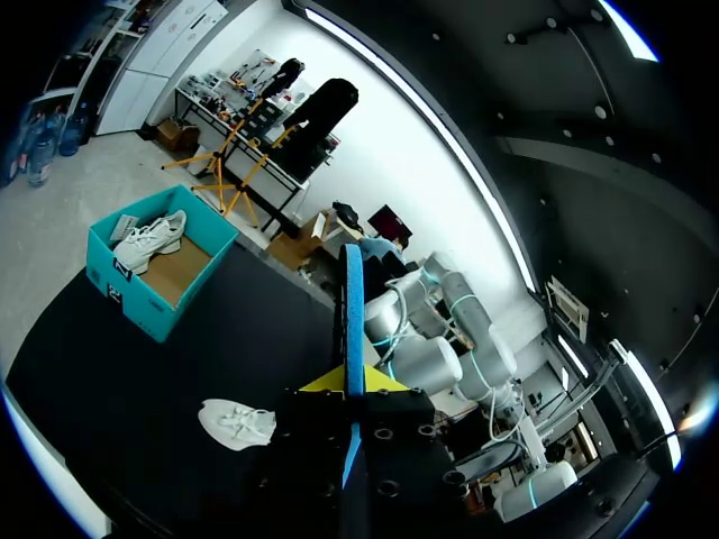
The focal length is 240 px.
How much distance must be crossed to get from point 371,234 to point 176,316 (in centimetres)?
302.8

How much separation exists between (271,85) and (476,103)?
7.892 ft

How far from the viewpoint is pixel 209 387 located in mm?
437

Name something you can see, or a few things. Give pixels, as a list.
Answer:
- blue insole (353, 303)

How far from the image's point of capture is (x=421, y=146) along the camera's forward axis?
109.35 inches

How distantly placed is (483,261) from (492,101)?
262.7 cm

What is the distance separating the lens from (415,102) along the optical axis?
2.30 metres

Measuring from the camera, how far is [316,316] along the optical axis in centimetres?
102.6

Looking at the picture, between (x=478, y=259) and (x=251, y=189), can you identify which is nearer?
(x=251, y=189)

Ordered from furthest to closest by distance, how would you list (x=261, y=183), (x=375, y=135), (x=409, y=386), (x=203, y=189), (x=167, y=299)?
(x=261, y=183) > (x=375, y=135) > (x=203, y=189) > (x=167, y=299) > (x=409, y=386)

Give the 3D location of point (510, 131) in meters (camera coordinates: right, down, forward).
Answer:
(1.806, -1.694, 1.985)

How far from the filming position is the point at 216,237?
0.69m

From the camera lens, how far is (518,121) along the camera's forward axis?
1.93m

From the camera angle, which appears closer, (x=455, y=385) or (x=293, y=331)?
(x=455, y=385)

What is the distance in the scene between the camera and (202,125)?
2312 millimetres

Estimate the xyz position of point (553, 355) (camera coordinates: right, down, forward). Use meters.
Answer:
(5.175, 2.117, 4.415)

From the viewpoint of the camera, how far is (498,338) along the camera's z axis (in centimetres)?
50.5

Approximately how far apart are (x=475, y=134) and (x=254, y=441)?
133.30 inches
